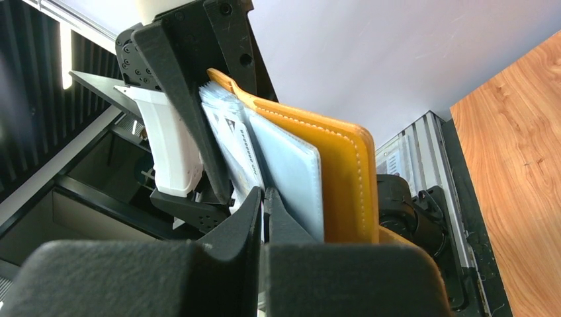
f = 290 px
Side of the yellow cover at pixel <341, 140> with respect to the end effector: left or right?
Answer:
The yellow cover at pixel <341, 140> lies to the gripper's right.
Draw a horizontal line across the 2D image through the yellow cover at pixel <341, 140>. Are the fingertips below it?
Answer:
Yes.
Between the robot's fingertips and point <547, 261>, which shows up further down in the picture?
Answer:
Point <547, 261> is further down in the picture.
